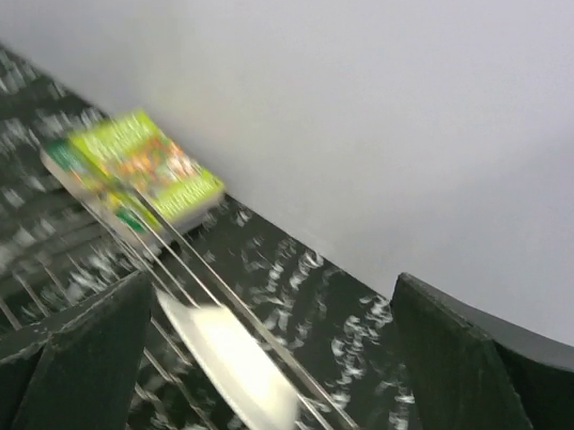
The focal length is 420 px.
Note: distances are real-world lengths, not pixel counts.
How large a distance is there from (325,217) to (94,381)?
1.882 feet

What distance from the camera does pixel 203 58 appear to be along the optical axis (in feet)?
1.959

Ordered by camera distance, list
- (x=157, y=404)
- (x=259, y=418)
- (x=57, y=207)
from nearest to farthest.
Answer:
(x=259, y=418) < (x=157, y=404) < (x=57, y=207)

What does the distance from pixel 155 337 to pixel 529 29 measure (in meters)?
0.529

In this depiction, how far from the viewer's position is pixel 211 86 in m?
0.621

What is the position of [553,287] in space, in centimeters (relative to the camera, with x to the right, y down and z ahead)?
(34.6, 9.5, 54.9)

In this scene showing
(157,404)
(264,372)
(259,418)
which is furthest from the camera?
(157,404)

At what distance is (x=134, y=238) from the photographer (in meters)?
0.584

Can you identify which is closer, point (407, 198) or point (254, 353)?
point (254, 353)

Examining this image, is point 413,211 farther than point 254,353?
Yes

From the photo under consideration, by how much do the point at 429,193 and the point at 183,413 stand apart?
1.337 ft

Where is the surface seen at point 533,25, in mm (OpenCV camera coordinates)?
(233, -180, 405)

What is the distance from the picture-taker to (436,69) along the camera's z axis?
466 mm

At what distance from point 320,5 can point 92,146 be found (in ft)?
1.240

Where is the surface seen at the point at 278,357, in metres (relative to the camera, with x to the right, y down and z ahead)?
(-0.012, 0.190, 0.551)

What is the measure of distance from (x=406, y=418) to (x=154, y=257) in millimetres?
404

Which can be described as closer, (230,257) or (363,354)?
(363,354)

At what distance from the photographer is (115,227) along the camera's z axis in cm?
59.2

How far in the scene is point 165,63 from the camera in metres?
0.635

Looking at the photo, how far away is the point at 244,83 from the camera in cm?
59.0

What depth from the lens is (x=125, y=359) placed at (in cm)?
12.1

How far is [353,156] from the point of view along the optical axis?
1.890 ft

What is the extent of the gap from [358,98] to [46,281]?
457mm
